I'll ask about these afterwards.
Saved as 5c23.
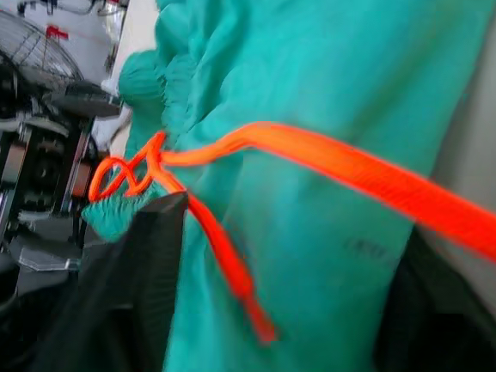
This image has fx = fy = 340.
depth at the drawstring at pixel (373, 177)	0.062 m
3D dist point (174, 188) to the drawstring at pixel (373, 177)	0.073 m
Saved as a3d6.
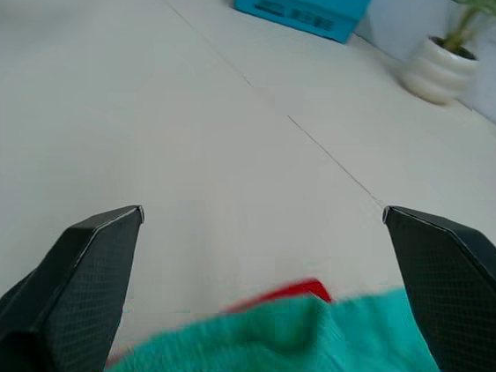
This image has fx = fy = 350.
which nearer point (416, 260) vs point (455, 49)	point (416, 260)
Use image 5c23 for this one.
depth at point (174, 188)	0.116 m
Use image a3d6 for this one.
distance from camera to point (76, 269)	0.064 m
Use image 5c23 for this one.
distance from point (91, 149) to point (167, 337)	0.168 m
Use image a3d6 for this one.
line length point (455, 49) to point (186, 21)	0.419 m
